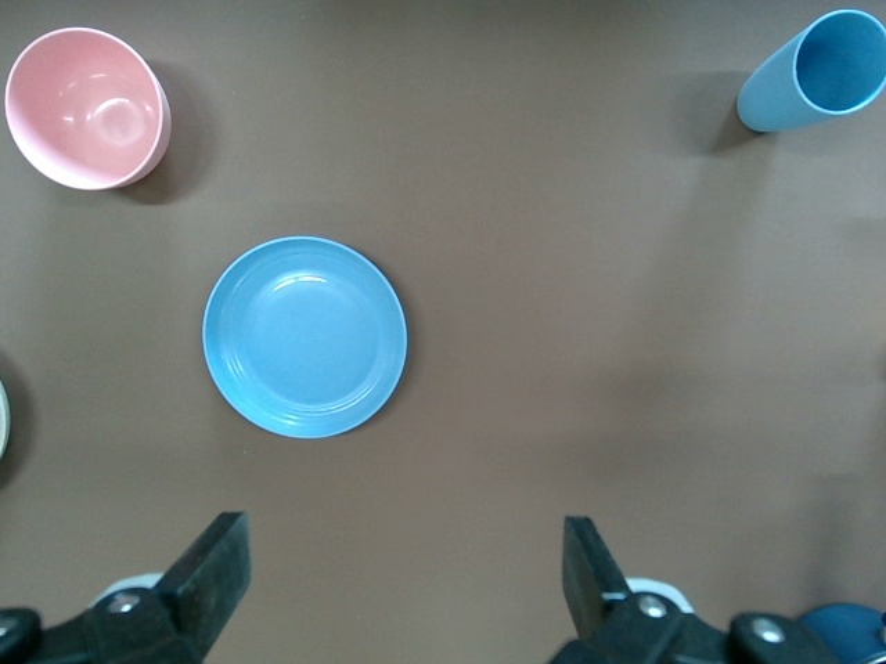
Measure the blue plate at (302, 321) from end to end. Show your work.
True span ≈ 19.8 cm
Edge pixels: (204, 337), (406, 337)
Span in the image = 406 − 204 = 202 px
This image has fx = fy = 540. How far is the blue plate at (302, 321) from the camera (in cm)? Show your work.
Depth = focal length × true span ÷ span in the image = 540 × 19.8 ÷ 202 = 52.9 cm
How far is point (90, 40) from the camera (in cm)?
47.3
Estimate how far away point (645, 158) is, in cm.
52.1
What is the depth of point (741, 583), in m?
0.574
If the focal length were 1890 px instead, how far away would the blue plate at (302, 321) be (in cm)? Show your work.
Depth = focal length × true span ÷ span in the image = 1890 × 19.8 ÷ 202 = 185.3 cm
